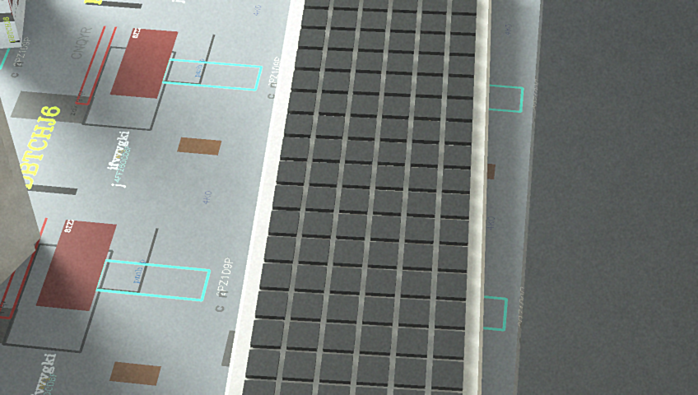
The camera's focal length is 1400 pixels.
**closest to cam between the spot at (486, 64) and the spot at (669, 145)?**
The spot at (486, 64) is closer.

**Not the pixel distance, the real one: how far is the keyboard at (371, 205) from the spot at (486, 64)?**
13.5 centimetres

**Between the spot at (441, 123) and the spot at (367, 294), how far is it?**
13.5 centimetres or so.

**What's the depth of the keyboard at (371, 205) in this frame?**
The keyboard at (371, 205) sits about 79.1 centimetres away.

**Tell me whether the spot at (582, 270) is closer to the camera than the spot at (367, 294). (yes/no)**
No

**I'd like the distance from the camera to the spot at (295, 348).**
I'd estimate 72.5 centimetres.

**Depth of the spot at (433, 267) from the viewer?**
It's about 76.1 centimetres away.

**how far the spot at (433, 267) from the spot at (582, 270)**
Around 98.9 centimetres, point to point.

